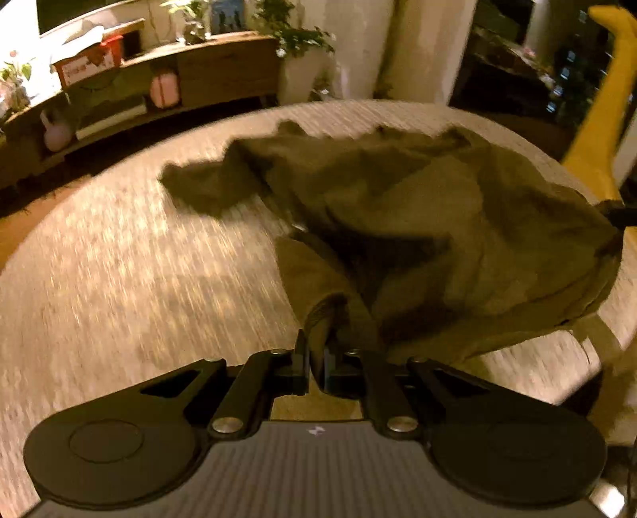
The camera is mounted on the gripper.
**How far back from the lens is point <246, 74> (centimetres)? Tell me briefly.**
Seen from the camera, point <246, 74> lies at a depth of 125 cm.

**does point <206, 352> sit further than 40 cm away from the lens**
no

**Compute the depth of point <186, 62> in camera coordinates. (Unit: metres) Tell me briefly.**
From the viewpoint of this photo, point <186, 62> is 1.07 m away.

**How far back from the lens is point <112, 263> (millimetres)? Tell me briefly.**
The distance from the camera to point <112, 263> is 311 mm.

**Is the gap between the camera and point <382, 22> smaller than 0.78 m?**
no

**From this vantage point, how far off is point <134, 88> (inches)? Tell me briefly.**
Point <134, 88> sits 49 in from the camera.

